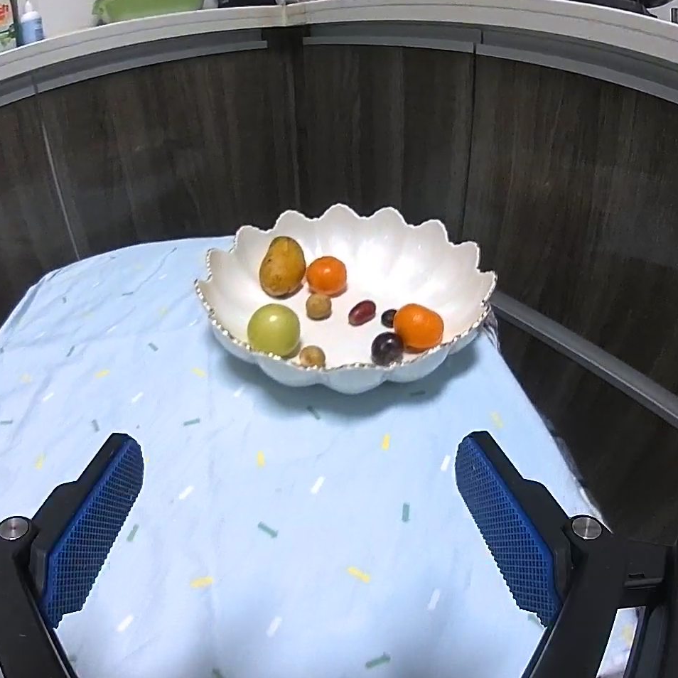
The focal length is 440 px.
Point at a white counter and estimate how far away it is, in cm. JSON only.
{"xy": [364, 3], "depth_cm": 49.2}
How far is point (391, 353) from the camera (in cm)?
37.4
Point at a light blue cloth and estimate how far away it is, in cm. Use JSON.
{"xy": [221, 464], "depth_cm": 31.6}
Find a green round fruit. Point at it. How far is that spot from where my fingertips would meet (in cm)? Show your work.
Where the fingertips would meet: at (302, 434), depth: about 12.9 cm
Green round fruit: at (273, 328), depth: about 38.2 cm
Forward = object depth - fingertip depth = 38.2 - 12.9 = 25.3 cm
Right of the fingertips: about -2.2 cm
Down from the fingertips: about -2.3 cm
Straight-line distance = sqrt(forward^2 + right^2 + down^2) = sqrt(25.3^2 + (-2.2)^2 + (-2.3)^2) = 25.5 cm
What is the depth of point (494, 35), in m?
0.40
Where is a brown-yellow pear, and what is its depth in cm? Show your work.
Pixel: (281, 268)
Edges: (262, 262), (305, 274)
Size in the image = sqrt((305 - 262)^2 + (274 - 262)^2) = 45 px
Real size: about 4.9 cm
Distance = focal length * real size / size in the image = 440 * 4.9 / 45 = 47.9 cm
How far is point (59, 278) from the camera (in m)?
0.55
